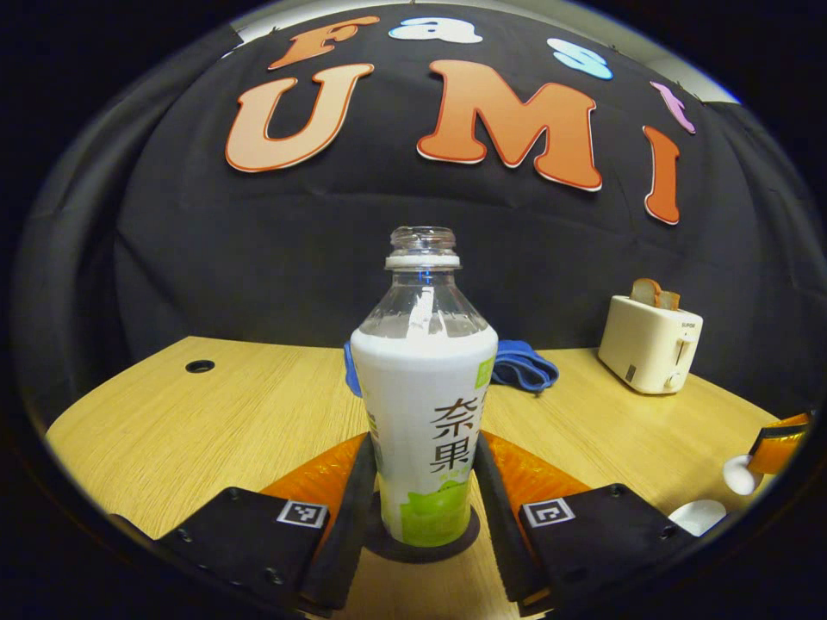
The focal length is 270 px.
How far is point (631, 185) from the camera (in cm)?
40.7
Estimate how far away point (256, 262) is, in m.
0.414
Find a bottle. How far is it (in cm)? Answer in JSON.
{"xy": [424, 343], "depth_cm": 8.2}
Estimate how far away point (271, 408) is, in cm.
28.5
